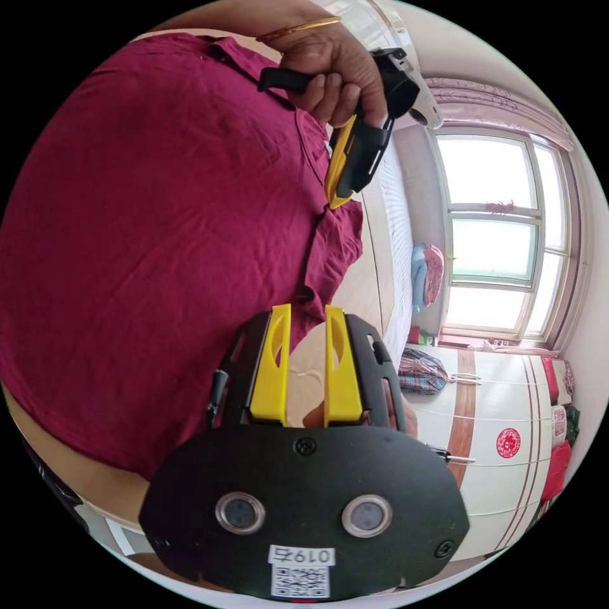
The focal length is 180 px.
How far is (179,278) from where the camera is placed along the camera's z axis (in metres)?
0.16

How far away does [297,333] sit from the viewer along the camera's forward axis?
0.33 metres

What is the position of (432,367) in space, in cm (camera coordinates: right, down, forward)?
(210.1, 98.1, 241.8)

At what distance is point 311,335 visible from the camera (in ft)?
1.24

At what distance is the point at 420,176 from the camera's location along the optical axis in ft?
6.48

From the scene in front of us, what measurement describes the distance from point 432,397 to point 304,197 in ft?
10.63

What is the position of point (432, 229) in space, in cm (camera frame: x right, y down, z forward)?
(212.7, -131.3, 235.5)

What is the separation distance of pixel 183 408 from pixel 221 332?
110 millimetres

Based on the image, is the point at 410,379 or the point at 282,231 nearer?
the point at 282,231

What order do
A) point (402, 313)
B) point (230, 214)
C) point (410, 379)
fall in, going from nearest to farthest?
point (230, 214) < point (402, 313) < point (410, 379)

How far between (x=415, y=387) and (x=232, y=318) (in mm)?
3002

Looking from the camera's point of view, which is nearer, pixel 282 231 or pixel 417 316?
pixel 282 231

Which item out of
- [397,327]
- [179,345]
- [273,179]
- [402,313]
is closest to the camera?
[179,345]

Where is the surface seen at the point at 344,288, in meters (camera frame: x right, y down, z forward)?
(0.112, -0.056, 0.503)

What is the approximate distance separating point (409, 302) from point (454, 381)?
174.1cm

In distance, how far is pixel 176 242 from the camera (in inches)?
6.14

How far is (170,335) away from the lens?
16.0cm

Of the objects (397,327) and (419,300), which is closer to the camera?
(397,327)

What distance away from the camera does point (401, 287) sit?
159.6 centimetres

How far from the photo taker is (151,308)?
142 mm

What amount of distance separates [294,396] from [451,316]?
14.552ft

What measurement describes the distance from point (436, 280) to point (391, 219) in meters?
1.72

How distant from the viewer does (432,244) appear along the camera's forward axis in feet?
8.12
